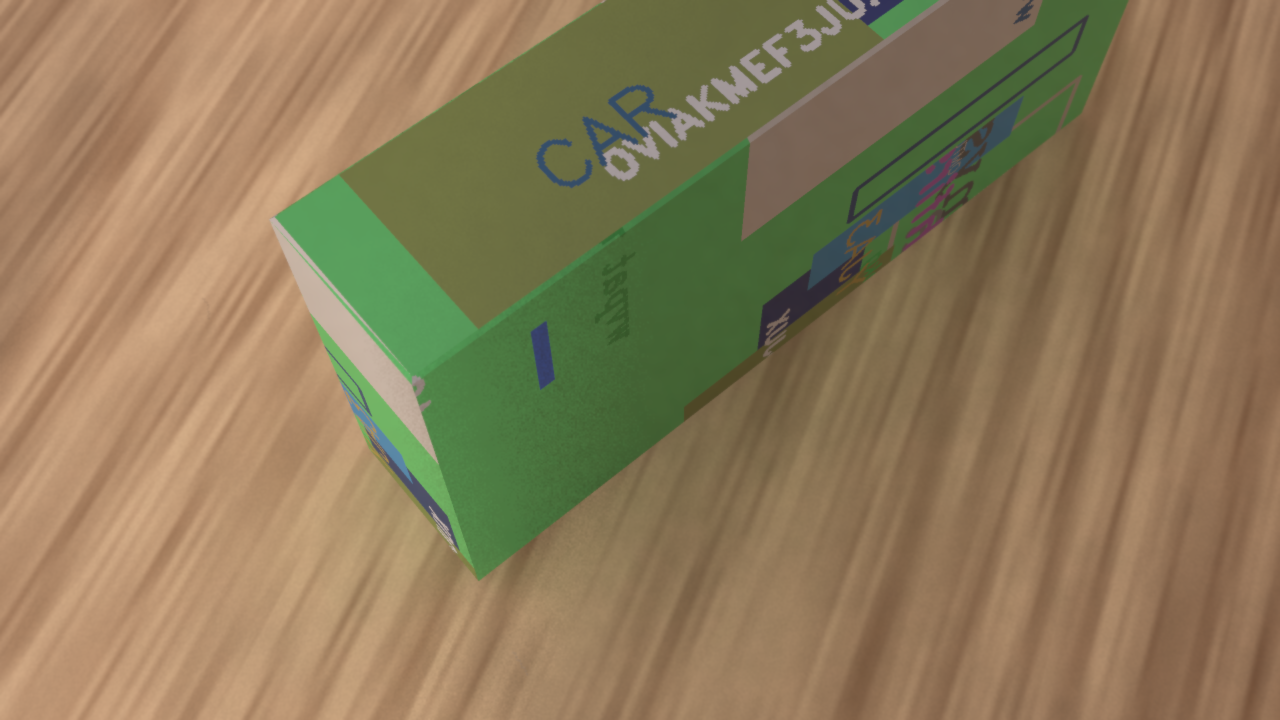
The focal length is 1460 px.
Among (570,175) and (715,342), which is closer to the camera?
(570,175)

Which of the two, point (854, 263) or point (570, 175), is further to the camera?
point (854, 263)

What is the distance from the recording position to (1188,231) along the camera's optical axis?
13.96 inches

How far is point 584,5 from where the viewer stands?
390 mm

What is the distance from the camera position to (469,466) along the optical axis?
0.27 meters

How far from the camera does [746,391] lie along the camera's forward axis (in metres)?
0.34

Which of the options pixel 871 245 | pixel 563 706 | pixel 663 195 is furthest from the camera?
pixel 871 245

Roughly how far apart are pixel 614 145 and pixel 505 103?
2.1cm

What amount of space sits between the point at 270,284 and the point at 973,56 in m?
0.17

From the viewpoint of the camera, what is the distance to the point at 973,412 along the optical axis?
0.33m

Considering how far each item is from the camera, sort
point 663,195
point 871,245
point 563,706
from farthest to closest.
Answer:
point 871,245 → point 563,706 → point 663,195

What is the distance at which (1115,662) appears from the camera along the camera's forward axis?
306 millimetres

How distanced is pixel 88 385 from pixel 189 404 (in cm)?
2.5

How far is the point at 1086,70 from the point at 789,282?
97mm

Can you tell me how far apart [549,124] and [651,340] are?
0.05m

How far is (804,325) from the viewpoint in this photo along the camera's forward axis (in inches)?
13.43

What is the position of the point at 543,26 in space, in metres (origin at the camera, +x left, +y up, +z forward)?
(0.025, 0.088, 0.386)

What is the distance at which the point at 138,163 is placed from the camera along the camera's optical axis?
0.37 m

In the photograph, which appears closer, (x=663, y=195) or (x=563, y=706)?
(x=663, y=195)

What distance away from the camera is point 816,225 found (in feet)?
0.99

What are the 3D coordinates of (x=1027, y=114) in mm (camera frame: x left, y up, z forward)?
(-90, 57, 342)

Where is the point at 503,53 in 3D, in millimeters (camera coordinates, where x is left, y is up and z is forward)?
(36, 80, 382)

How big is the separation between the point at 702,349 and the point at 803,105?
6.8 cm
